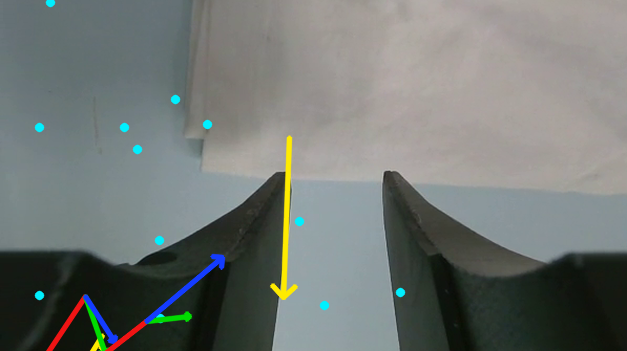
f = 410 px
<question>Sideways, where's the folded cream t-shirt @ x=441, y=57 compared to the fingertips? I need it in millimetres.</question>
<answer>right 44 millimeters</answer>
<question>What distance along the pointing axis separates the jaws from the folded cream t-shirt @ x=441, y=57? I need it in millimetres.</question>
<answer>55 millimeters</answer>
